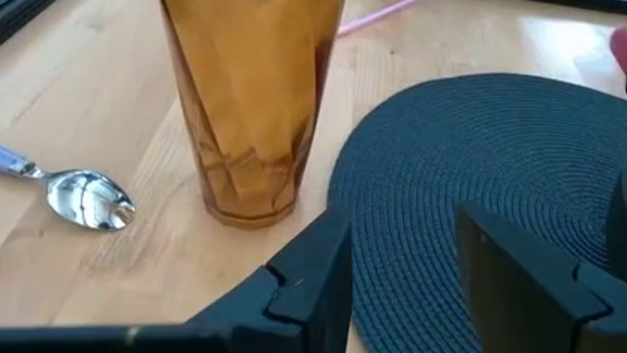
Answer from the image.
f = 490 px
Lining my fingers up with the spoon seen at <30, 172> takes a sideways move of 21.5 cm to the left.
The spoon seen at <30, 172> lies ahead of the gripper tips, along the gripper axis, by 17.7 cm.
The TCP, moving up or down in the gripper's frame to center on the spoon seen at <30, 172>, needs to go 7.0 cm down.
